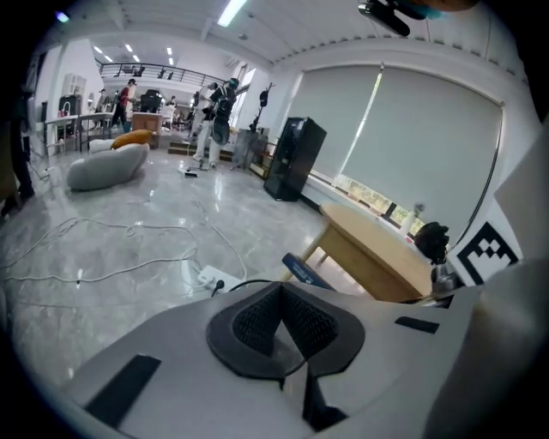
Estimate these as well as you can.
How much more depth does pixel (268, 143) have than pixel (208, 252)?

roughly 1.87 m

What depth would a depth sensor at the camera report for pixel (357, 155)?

roughly 1.49 m

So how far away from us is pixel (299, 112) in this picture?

roughly 2.13 m

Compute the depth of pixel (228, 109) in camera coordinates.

roughly 1.61 m

